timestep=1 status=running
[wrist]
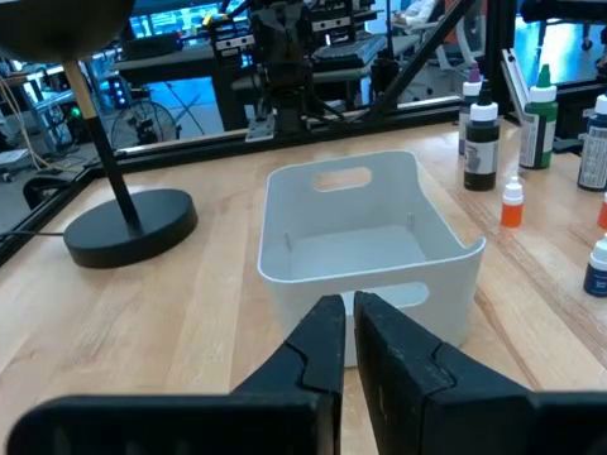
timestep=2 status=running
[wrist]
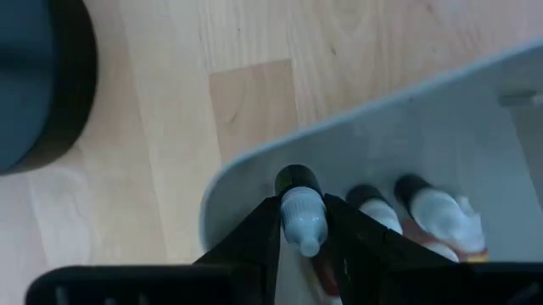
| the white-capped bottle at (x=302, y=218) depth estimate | 8.8 centimetres. |
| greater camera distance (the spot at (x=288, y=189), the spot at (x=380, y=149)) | The spot at (x=380, y=149). |
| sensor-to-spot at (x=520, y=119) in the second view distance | 12.7 centimetres. |
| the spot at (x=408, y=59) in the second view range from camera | 13.1 centimetres. |
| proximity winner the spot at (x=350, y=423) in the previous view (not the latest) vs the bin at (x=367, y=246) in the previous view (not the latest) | The spot at (x=350, y=423) in the previous view (not the latest). |
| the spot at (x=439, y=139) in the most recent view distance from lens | 13.2 centimetres. |
